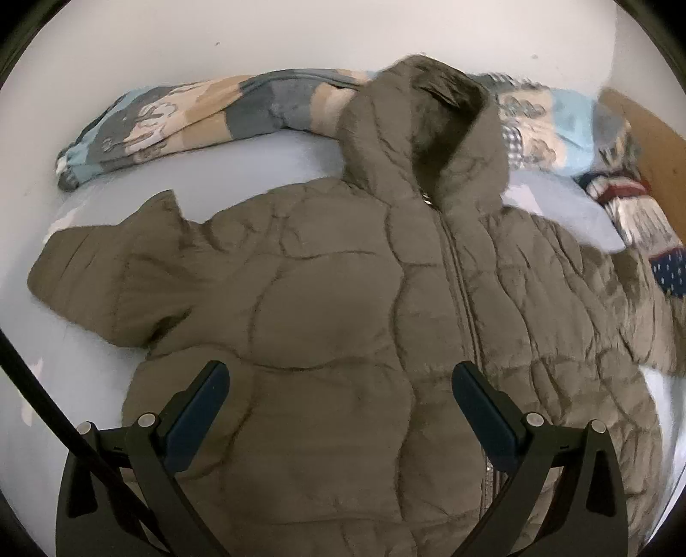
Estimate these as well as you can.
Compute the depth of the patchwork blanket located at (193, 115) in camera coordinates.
15.5 in or so.
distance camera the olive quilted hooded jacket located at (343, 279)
8.3 in, roughly.
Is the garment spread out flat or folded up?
Spread out flat
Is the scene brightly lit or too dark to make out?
The scene is brightly lit and easy to make out.
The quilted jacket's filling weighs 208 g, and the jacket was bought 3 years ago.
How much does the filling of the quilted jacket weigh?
The jacket's filling weighs 208 g.
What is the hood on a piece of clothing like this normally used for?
It is used to cover the head and keep it warm or dry.
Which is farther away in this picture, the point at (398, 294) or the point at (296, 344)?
The point at (398, 294) is farther.
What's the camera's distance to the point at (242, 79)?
15.2 in, roughly.
